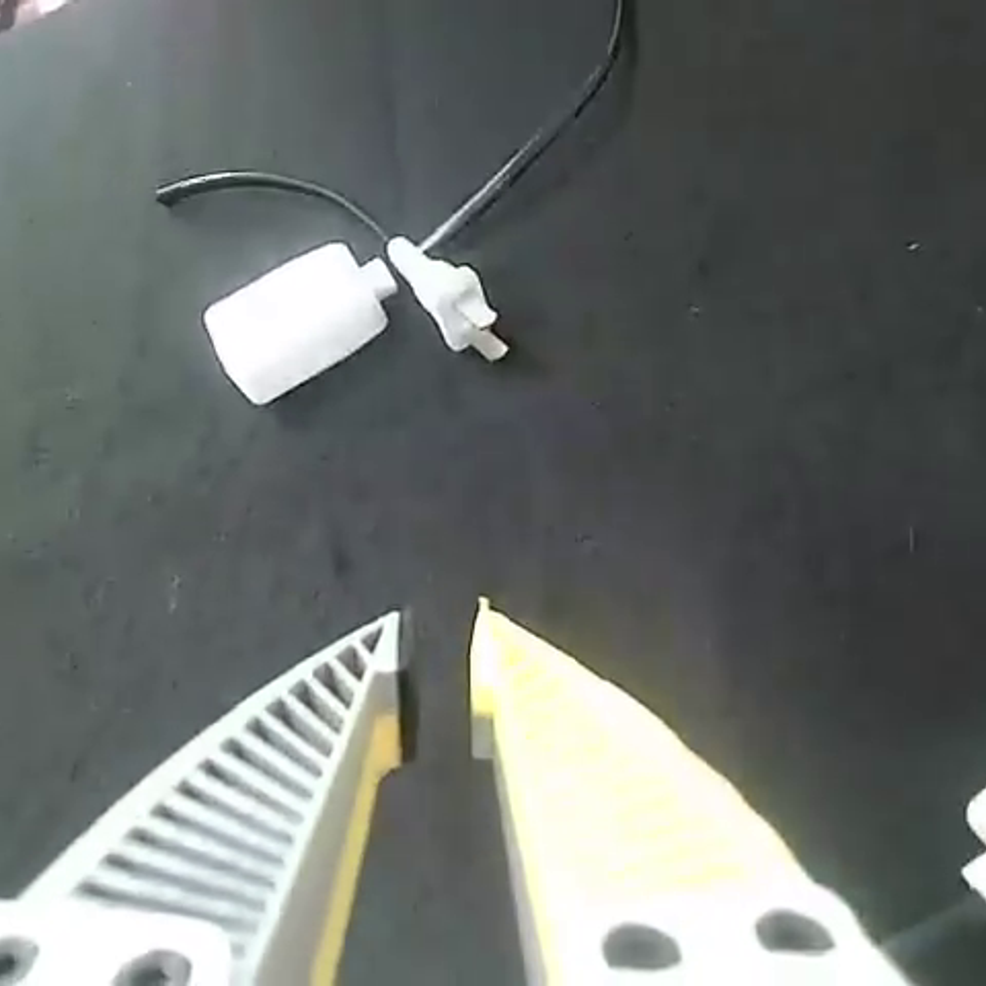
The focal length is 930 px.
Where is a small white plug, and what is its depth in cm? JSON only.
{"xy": [446, 288], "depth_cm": 26.7}
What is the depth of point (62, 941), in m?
0.07
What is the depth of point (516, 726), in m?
0.11
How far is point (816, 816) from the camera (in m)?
0.20
